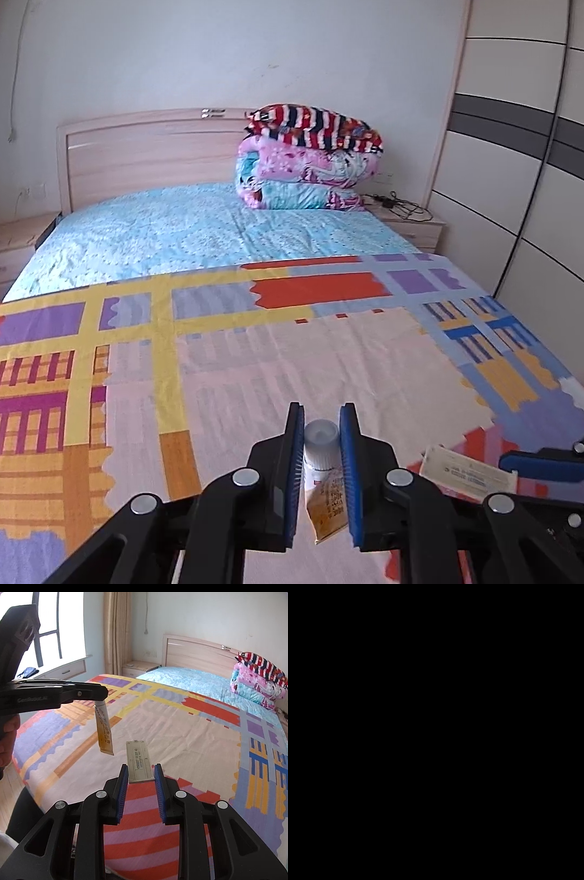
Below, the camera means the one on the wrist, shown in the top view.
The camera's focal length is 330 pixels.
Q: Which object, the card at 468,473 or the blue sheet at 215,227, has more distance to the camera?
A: I'd go with the blue sheet.
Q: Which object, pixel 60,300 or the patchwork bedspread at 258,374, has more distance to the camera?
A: I'd go with pixel 60,300.
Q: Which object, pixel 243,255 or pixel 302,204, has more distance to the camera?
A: I'd go with pixel 302,204.
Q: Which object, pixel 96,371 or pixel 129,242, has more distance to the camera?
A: I'd go with pixel 129,242.
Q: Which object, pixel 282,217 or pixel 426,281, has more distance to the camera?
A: I'd go with pixel 282,217.
